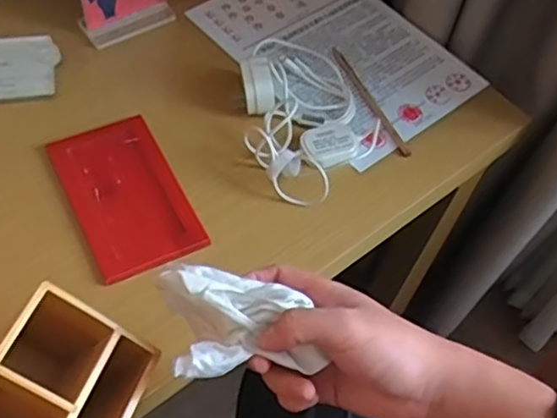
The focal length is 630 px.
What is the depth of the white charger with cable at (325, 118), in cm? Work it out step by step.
Edge pixels: (259, 42), (350, 161)
Actual size ≈ 15.0 cm
Size in pixels = √((350 - 259)² + (161 - 42)²) = 150 px
Depth = focal length × actual size / size in pixels = 630 × 15.0 / 150 = 63.0 cm
